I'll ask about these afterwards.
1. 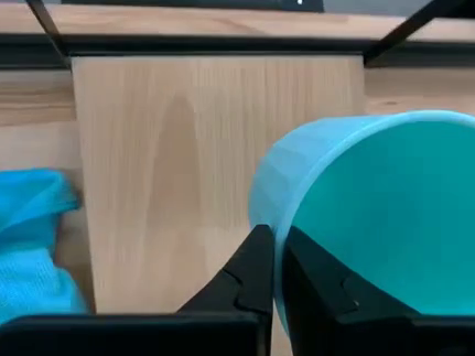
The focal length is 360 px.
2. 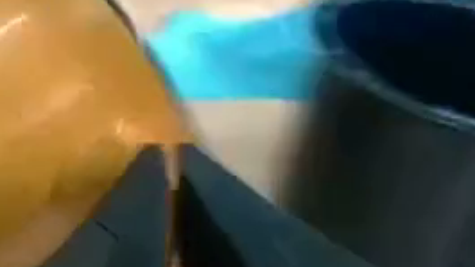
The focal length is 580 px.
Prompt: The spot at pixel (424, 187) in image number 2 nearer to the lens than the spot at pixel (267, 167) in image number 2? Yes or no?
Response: Yes

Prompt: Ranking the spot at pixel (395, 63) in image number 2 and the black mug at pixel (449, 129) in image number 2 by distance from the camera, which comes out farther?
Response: The spot at pixel (395, 63) in image number 2

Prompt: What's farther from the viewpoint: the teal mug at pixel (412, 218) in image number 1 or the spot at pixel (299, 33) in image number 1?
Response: The spot at pixel (299, 33) in image number 1

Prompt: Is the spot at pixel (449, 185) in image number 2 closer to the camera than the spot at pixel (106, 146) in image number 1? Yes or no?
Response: Yes

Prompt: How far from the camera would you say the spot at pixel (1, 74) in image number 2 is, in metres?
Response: 0.093 m

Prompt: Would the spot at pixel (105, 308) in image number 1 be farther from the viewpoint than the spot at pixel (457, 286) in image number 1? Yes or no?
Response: Yes

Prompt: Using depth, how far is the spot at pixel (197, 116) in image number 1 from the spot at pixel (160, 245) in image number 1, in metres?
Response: 0.087 m

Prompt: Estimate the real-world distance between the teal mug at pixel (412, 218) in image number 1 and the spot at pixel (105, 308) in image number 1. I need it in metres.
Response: 0.189 m

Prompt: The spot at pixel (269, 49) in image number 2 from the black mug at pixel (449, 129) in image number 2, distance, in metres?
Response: 0.253 m

